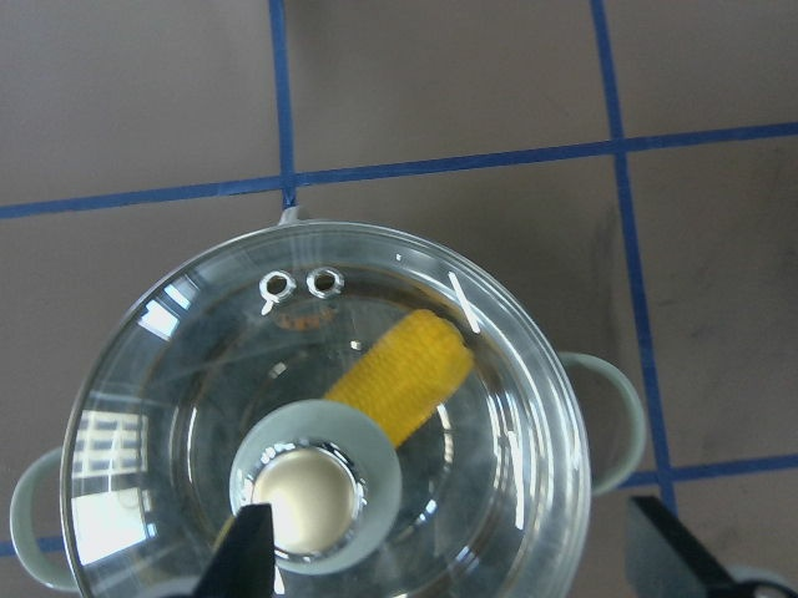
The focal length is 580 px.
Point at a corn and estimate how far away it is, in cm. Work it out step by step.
Location: (419, 361)
Endpoints: (374, 346), (435, 405)
Span in pixels = √((435 − 374)² + (405 − 346)²) = 85 px
True span ≈ 4.7 cm
Depth = focal length × true span ÷ span in pixels = 580 × 4.7 ÷ 85 = 32.1 cm
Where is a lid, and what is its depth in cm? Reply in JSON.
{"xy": [447, 460], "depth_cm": 35.8}
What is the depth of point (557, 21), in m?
0.43
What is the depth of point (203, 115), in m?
0.43
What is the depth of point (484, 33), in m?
0.43
